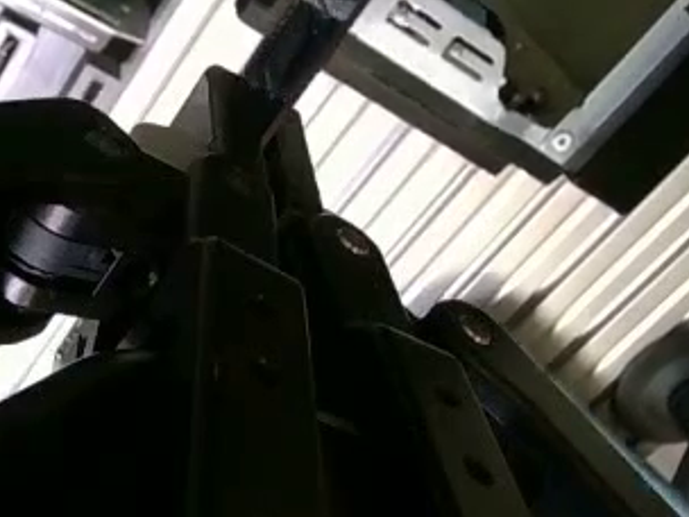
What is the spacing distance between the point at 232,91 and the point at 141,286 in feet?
0.154

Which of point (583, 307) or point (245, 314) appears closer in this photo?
point (245, 314)

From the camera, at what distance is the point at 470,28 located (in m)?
0.190

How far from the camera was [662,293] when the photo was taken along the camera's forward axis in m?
0.480

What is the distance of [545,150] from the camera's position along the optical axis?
219 mm

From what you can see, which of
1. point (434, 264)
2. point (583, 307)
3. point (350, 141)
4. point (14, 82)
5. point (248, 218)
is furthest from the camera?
point (583, 307)

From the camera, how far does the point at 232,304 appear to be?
0.088 metres

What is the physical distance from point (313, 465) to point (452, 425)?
0.019 m

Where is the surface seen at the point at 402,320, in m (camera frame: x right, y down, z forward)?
(0.007, 0.007, 0.114)

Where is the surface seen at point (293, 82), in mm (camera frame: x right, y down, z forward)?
(-8, -29, 144)

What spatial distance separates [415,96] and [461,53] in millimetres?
35

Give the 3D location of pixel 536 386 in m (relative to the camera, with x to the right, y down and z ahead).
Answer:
(0.023, 0.015, 0.115)

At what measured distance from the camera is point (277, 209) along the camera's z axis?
130mm

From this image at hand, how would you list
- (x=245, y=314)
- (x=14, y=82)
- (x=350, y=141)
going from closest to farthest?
(x=245, y=314)
(x=14, y=82)
(x=350, y=141)

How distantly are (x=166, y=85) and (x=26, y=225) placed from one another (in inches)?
11.01

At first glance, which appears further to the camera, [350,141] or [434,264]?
[434,264]

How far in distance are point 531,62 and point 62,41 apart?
0.179 metres

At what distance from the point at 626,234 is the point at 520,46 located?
0.637 ft

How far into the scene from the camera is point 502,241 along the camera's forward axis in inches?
17.45

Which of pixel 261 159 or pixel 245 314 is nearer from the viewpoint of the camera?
pixel 245 314

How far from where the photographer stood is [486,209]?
43.0 centimetres

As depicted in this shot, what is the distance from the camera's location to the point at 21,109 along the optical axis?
0.331 feet

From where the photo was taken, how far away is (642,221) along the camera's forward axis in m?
0.449
